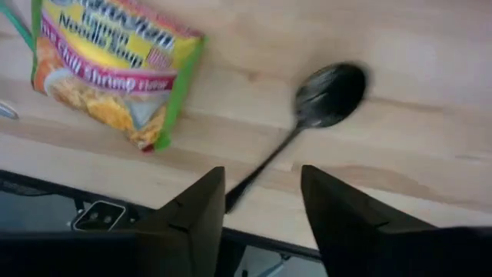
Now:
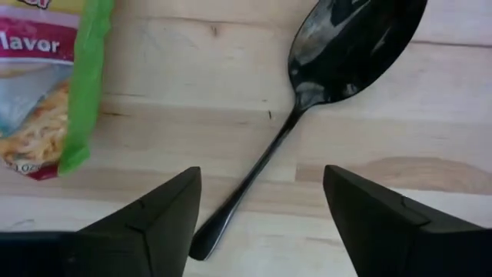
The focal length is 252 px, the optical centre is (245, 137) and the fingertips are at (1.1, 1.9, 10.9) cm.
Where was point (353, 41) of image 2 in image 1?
[332, 93]
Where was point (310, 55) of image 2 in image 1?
[307, 100]
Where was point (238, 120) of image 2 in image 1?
[260, 131]
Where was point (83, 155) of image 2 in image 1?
[167, 141]
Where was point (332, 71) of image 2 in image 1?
[319, 110]
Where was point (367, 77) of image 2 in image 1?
[339, 116]
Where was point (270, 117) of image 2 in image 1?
[279, 131]
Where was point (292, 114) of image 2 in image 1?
[294, 131]
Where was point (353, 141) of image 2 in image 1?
[330, 152]
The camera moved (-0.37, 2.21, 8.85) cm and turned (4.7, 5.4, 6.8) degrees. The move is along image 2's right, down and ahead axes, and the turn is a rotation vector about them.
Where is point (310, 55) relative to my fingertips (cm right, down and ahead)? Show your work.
Match in image 1: (307, 100)
Lens distortion: small
Without the rotation = (307, 100) rotated by (-4.7, -5.4, -6.8) degrees = (278, 116)
Disparity in y = 116 − 55 = 61 px
Pixels from centre = 116 − 137 = -21 px
Depth = (focal length × move down − pixels from centre × move ahead) ÷ disparity = (252 × 2.21 − (-21) × 8.85) ÷ 61 = (556.92 − (-185.85)) ÷ 61 = 742.77 ÷ 61 = 12.2 cm
Right of the camera = (x − centre x) × depth ÷ focal length = (310 − 245) × 12.2 ÷ 252 = 3.1 cm
Down from the camera = (y − centre y) × depth ÷ focal length = (55 − 137) × 12.2 ÷ 252 = -4.0 cm
From the fingertips = (right, down, depth) − fingertips = (3.1, -4.0, 12.2) − (1.1, 1.9, 10.9) = (2.0, -5.9, 1.3) cm
Between the fingers? no
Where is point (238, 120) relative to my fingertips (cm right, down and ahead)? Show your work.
Match in image 1: (260, 131)
Lens distortion: small
Without the rotation = (260, 131) rotated by (-4.7, -5.4, -6.8) degrees = (237, 151)
Disparity in y = 151 − 120 = 31 px
Pixels from centre = 151 − 137 = 14 px
Depth = (focal length × move down − pixels from centre × move ahead) ÷ disparity = (252 × 2.21 − 14 × 8.85) ÷ 31 = (556.92 − 123.9) ÷ 31 = 433.02 ÷ 31 = 14.0 cm
Right of the camera = (x − centre x) × depth ÷ focal length = (238 − 245) × 14.0 ÷ 252 = -0.4 cm
Down from the camera = (y − centre y) × depth ÷ focal length = (120 − 137) × 14.0 ÷ 252 = -0.9 cm
From the fingertips = (right, down, depth) − fingertips = (-0.4, -0.9, 14.0) − (1.1, 1.9, 10.9) = (-1.5, -2.8, 3.1) cm
Between the fingers? no
